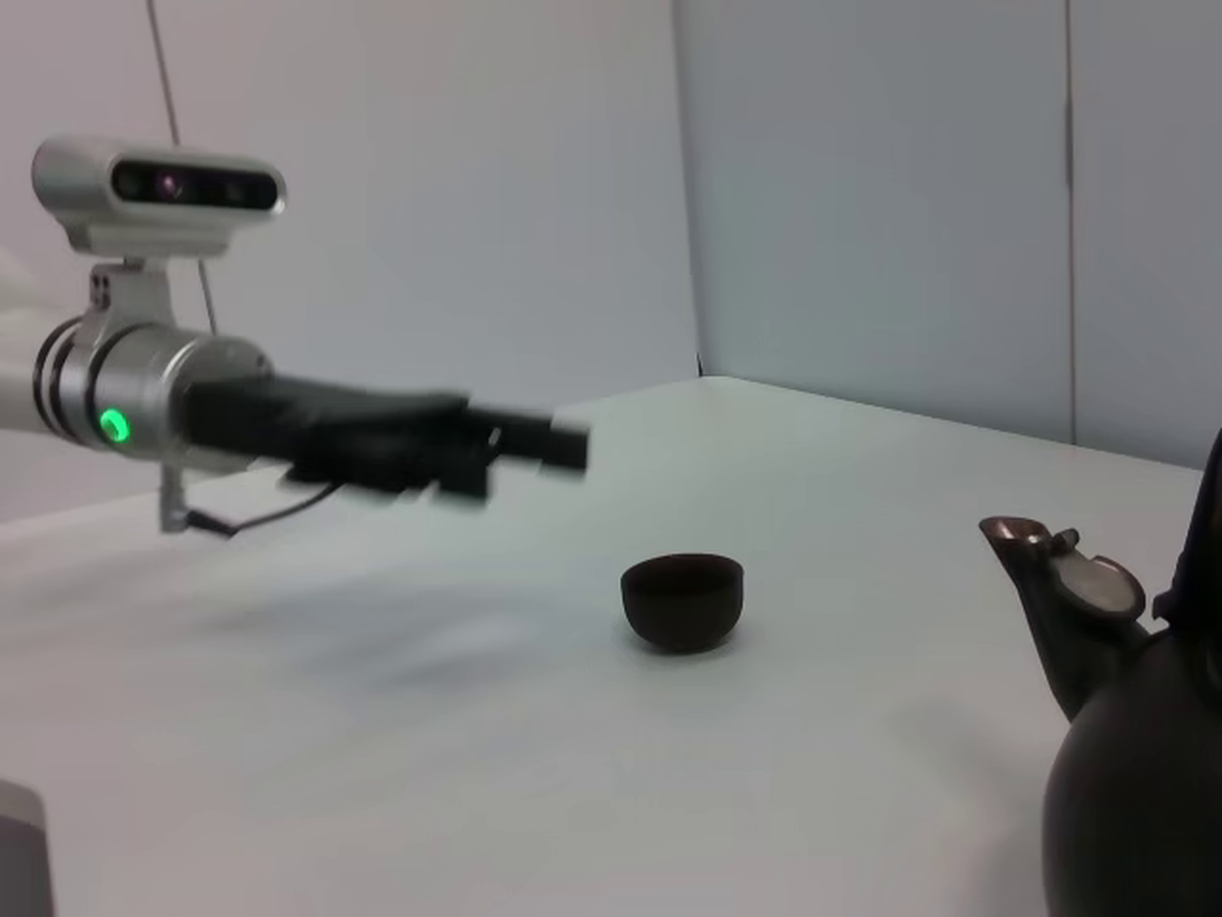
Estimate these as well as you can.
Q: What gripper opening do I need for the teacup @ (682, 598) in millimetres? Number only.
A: 48
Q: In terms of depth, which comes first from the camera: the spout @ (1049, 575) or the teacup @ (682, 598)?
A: spout
